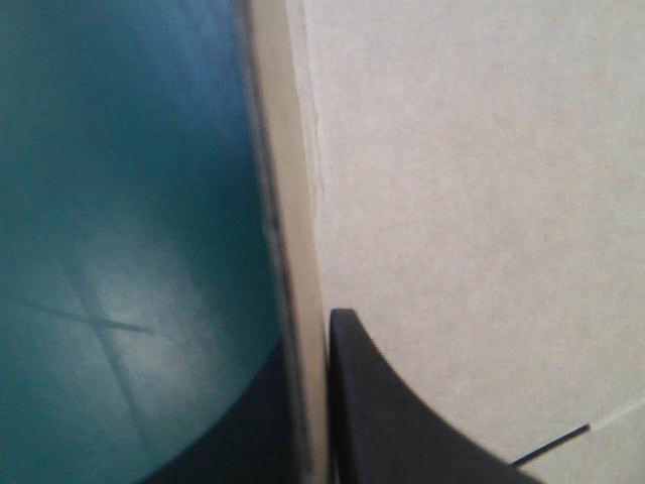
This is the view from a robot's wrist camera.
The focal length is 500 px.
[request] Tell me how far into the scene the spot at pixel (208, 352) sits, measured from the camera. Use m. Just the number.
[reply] 0.217
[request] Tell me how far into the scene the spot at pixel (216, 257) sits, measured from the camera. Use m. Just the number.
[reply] 0.211
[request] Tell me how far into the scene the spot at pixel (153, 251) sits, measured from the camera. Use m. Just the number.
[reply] 0.208
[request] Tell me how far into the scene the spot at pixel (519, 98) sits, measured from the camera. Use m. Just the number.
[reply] 0.217
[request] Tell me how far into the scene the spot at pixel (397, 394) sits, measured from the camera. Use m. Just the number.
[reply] 0.080
